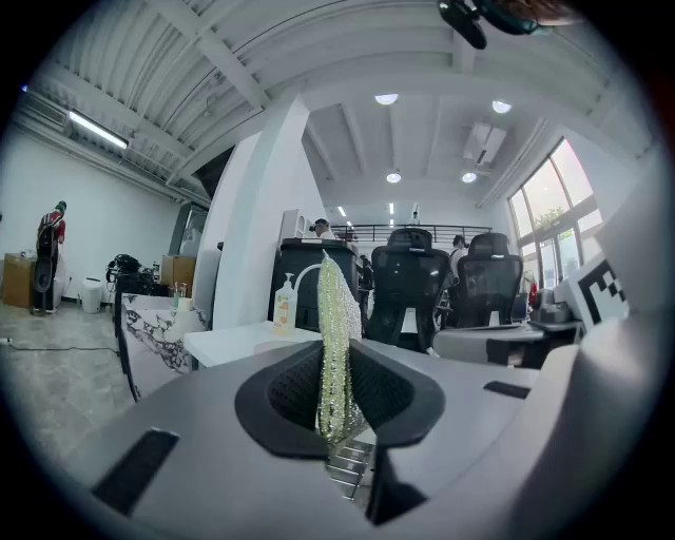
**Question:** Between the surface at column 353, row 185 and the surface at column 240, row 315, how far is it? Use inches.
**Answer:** 240.6 inches

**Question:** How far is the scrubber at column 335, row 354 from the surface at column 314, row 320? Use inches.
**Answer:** 34.3 inches

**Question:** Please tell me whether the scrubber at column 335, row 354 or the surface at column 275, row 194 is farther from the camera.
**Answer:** the surface at column 275, row 194

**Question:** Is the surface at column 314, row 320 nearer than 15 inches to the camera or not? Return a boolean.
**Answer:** false

